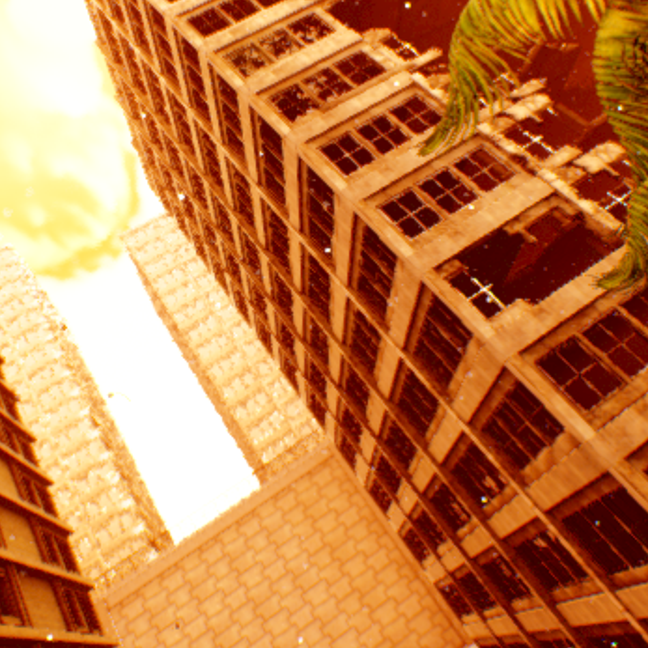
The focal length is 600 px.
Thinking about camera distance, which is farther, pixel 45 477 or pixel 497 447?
pixel 45 477

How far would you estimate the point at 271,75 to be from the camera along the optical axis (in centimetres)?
2062

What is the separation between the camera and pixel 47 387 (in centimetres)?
7196

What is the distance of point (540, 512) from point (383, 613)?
40.0 metres

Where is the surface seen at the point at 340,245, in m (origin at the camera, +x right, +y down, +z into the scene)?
(0.48, -2.81, 20.70)

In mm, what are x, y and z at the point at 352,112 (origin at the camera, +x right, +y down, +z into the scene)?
(904, -7206, 19774)

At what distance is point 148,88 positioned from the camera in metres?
31.4

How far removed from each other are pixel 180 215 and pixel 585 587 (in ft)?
117

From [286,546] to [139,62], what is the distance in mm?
43416

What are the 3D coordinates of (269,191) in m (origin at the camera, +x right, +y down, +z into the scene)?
(-2.30, -5.57, 24.16)

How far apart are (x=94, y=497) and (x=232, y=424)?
18.2 meters

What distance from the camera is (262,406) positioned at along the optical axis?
72.1m

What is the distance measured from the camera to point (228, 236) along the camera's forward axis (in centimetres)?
3506

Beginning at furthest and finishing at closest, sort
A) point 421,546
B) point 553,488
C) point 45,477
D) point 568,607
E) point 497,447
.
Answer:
point 421,546 → point 45,477 → point 568,607 → point 497,447 → point 553,488

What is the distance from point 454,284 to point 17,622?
19.1 meters

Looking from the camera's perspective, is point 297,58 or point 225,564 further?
point 225,564

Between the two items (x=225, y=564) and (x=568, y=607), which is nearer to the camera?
(x=568, y=607)

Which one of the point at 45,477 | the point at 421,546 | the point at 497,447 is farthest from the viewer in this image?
the point at 421,546

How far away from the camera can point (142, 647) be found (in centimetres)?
5296

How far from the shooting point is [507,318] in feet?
54.6

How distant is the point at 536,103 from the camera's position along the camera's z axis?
20170 millimetres

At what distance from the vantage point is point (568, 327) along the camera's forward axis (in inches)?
652

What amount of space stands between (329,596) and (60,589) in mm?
32271
